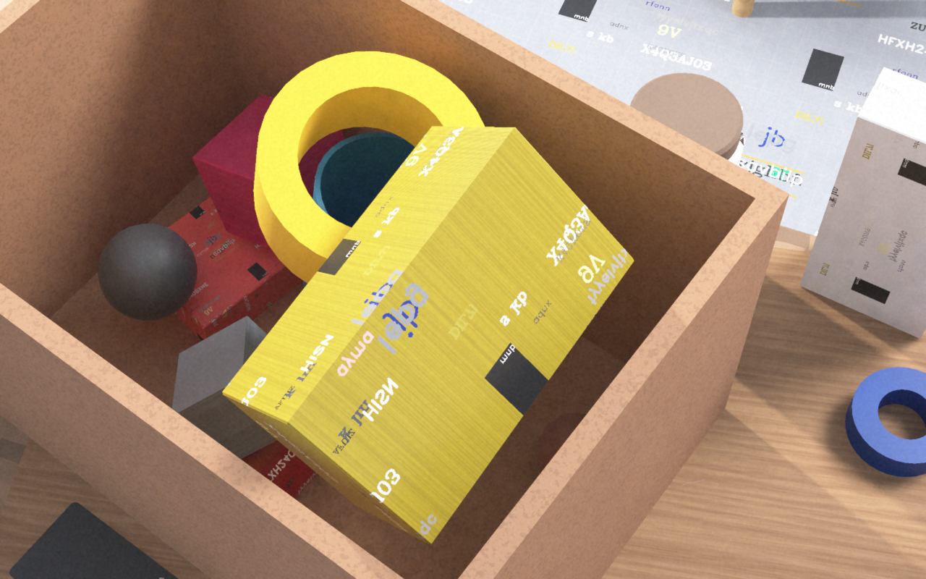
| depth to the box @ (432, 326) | 58.3cm |
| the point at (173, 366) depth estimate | 84.8cm |
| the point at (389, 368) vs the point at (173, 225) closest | The point at (389, 368) |
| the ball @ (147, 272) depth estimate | 78.9cm |
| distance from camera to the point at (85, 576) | 78.3cm |
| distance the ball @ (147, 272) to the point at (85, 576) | 17.4cm |
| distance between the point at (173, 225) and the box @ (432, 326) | 33.4cm |
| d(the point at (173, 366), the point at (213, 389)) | 15.0cm |
